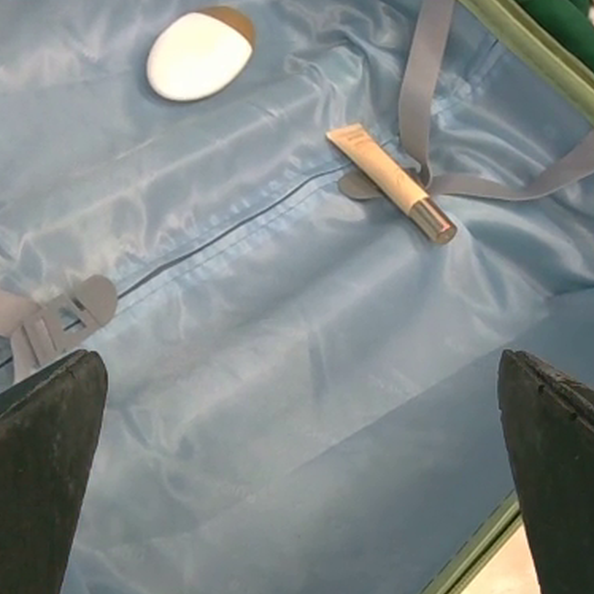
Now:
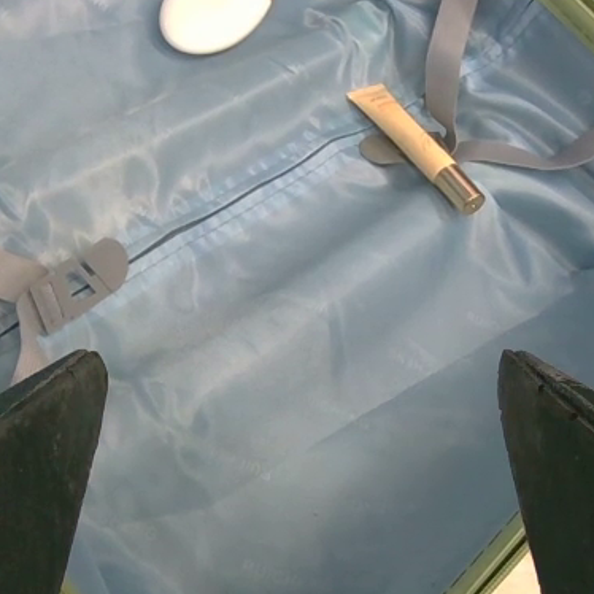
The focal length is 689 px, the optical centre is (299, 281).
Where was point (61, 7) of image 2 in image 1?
[54, 60]
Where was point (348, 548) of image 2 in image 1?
[331, 568]
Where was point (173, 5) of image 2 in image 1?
[160, 56]
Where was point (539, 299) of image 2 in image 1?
[515, 324]
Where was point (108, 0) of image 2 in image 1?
[99, 53]
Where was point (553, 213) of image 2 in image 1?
[525, 241]
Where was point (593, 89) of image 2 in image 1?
[557, 123]
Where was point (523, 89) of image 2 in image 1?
[492, 125]
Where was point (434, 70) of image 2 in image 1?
[406, 110]
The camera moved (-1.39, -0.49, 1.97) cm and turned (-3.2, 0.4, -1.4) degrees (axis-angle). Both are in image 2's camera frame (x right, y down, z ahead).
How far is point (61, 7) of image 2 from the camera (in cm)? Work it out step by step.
Same point in image 1: (54, 60)
Lens distortion: small
Corrected for the turn = (54, 60) rotated by (3.2, -0.4, 1.4) degrees = (50, 10)
Disparity in x = 50 − 61 = -11 px
Pixels from centre = 50 − 299 = -249 px
Depth = (focal length × move right − pixels from centre × move ahead) / disparity = (689 × (-1.39) − (-249) × 1.97) / (-11) = (-957.71 − (-490.53)) / (-11) = -467.18 / (-11) = 42.5 cm
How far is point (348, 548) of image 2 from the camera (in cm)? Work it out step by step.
Same point in image 1: (331, 568)
Lens distortion: small
Corrected for the turn = (331, 568) rotated by (3.2, -0.4, 1.4) degrees = (319, 524)
Disparity in x = 319 − 348 = -29 px
Pixels from centre = 319 − 299 = 20 px
Depth = (focal length × move right − pixels from centre × move ahead) / disparity = (689 × (-1.39) − 20 × 1.97) / (-29) = (-957.71 − 39.4) / (-29) = -997.11 / (-29) = 34.4 cm
